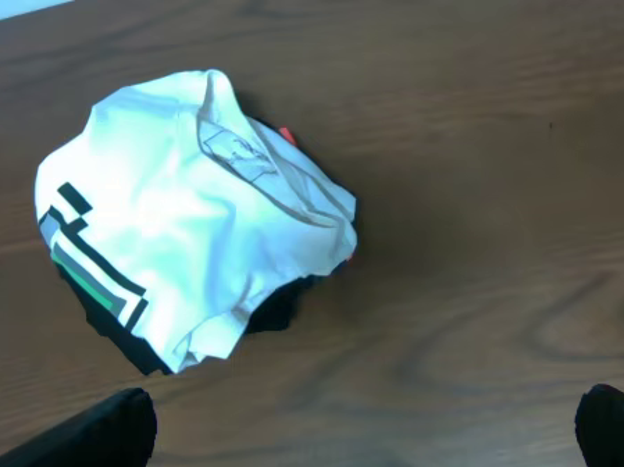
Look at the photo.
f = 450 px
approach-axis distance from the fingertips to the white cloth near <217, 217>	228 millimetres
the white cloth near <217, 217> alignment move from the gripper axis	left: 107 millimetres; down: 48 millimetres
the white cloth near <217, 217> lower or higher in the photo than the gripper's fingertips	higher
